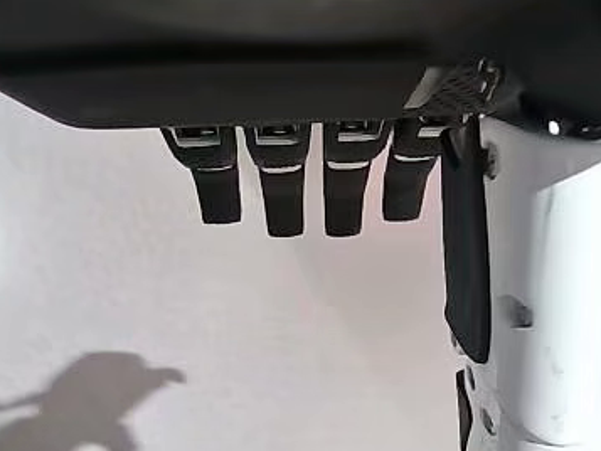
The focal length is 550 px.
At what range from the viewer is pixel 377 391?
59.9cm

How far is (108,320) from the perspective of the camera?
22.11 inches

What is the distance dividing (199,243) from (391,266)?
0.720ft

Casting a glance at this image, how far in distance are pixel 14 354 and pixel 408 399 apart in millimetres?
413

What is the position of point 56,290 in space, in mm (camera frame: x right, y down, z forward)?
(-248, 67, 558)

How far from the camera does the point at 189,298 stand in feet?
1.901

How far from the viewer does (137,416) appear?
0.540m

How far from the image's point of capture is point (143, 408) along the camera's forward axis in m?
0.545

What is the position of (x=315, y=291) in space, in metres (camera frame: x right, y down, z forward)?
(0.017, 0.075, 0.605)

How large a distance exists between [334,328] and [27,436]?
12.58 inches

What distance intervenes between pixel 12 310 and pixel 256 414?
26.6cm

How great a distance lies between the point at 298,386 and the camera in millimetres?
583

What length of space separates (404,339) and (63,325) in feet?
1.202

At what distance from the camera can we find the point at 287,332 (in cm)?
59.1

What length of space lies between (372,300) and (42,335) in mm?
347

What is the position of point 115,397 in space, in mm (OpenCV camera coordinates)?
(-185, 173, 539)

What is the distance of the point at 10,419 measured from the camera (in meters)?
0.502

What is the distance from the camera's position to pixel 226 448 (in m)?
0.554
